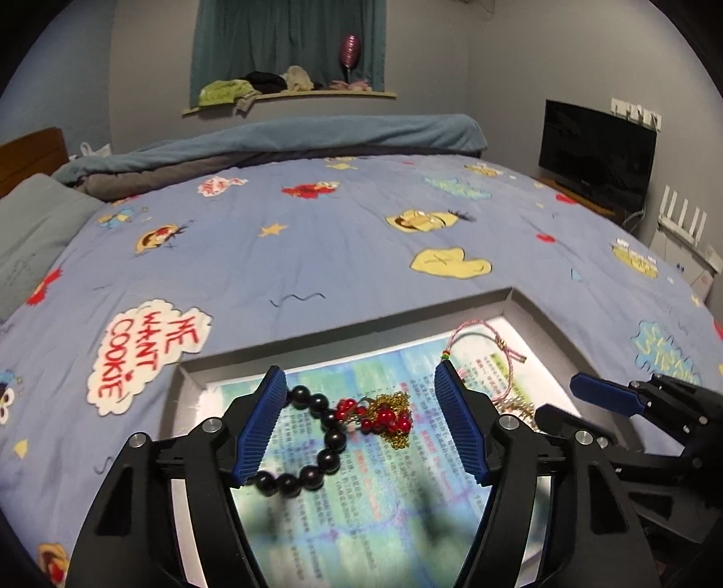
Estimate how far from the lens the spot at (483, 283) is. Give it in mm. 292
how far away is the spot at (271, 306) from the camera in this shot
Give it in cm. 27.0
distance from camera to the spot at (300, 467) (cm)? 14.8
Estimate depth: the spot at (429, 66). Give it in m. 1.638
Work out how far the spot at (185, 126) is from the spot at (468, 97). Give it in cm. 229.8
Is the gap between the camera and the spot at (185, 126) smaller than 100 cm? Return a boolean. False
